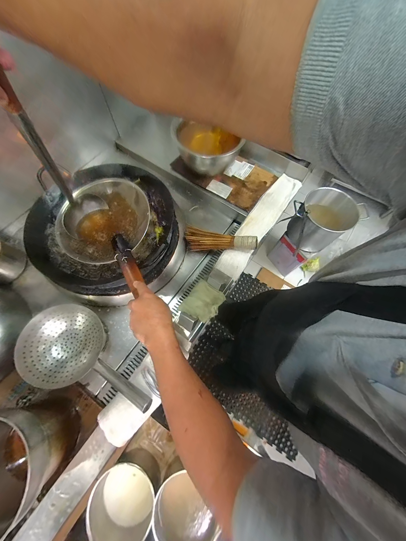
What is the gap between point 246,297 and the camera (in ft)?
4.73

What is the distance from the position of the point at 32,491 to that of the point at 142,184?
82.0 centimetres

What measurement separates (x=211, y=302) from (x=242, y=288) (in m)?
0.89

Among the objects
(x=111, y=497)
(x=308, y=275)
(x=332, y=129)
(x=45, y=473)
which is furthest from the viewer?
(x=308, y=275)

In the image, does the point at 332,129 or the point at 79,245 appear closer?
the point at 332,129

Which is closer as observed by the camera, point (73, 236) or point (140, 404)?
point (140, 404)

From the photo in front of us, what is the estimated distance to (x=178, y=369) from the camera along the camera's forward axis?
317 millimetres

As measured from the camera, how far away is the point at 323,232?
3.340 ft

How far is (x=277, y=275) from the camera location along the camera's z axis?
1.53m

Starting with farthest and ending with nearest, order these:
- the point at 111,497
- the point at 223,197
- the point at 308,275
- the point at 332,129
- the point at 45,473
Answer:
1. the point at 308,275
2. the point at 223,197
3. the point at 111,497
4. the point at 45,473
5. the point at 332,129

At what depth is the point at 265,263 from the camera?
1.57 m

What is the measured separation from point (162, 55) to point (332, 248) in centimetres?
185.8

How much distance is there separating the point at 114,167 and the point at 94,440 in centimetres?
83.2

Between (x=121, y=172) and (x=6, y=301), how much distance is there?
593 mm

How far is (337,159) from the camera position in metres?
0.14

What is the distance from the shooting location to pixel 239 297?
144.1 cm

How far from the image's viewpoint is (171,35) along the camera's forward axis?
12.1 centimetres

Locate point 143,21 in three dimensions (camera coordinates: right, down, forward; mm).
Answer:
(-37, -157, 118)

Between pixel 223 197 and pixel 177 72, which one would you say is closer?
pixel 177 72

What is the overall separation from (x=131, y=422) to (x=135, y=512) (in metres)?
0.24

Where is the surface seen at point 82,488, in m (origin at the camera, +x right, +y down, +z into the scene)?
(-0.310, 0.560, 0.485)

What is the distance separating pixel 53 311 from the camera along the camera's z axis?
0.60m

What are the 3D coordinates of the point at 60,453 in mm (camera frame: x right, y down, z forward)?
(-348, 446, 459)
